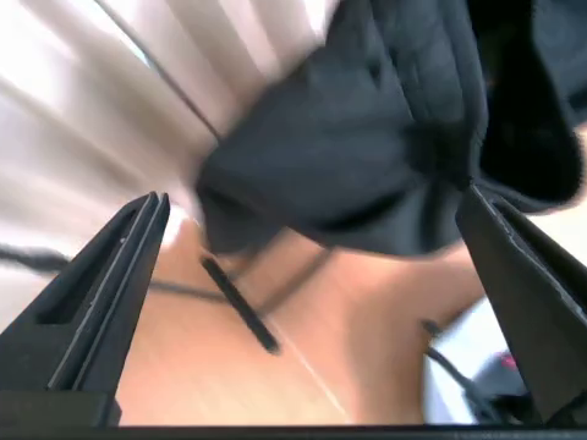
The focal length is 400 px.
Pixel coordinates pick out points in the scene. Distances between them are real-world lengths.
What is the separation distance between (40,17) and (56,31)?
1.36 inches

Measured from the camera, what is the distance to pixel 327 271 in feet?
4.309

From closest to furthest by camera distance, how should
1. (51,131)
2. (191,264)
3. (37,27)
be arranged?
(37,27), (51,131), (191,264)

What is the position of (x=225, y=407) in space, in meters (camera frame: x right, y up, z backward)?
(-0.218, -0.605, -1.268)

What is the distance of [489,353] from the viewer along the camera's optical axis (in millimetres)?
938

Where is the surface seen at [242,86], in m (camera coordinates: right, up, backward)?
(-0.143, 0.378, -1.120)

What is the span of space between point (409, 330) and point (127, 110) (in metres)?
0.993

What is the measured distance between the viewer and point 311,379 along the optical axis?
123.1 cm

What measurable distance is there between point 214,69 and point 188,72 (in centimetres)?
7.4

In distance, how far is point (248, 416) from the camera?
1241 millimetres

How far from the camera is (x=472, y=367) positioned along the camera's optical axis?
945mm

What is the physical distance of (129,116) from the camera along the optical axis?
3.170ft

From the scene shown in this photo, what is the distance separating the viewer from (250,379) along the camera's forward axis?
127.6cm

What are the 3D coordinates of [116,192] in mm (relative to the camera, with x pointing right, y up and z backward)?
(-506, 79, -1127)

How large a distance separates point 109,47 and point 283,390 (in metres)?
1.051

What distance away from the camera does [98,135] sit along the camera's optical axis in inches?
37.21

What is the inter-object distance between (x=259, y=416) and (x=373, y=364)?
1.279 feet

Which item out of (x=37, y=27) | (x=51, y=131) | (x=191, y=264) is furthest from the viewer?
(x=191, y=264)

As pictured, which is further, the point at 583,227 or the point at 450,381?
the point at 583,227

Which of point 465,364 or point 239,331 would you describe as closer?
point 465,364

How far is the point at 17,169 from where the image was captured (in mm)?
887

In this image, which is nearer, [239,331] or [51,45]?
[51,45]

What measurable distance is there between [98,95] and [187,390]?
3.150ft
